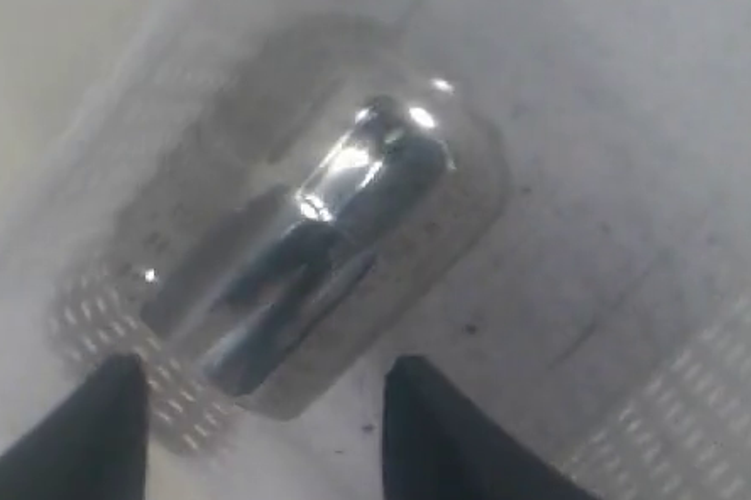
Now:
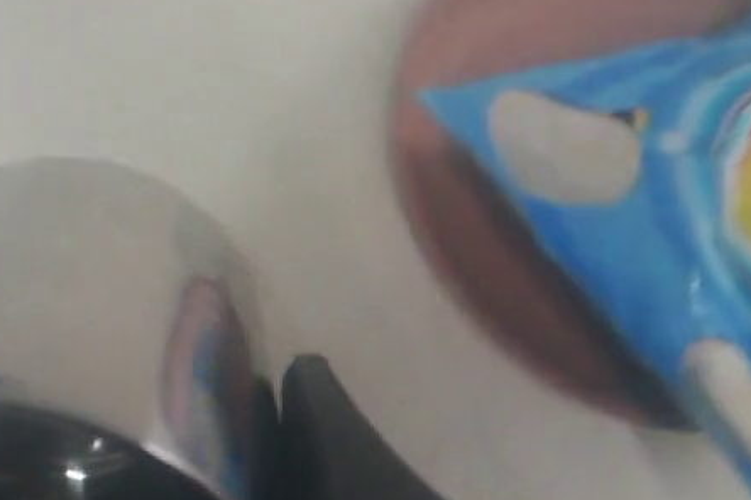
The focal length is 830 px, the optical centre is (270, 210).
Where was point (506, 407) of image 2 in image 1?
out of view
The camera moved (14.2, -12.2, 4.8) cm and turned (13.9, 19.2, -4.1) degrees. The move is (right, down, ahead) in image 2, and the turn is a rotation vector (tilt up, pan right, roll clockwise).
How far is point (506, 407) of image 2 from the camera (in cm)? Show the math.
Same point in image 1: out of view, so can't triangulate
Depth by eye: about 23.6 cm
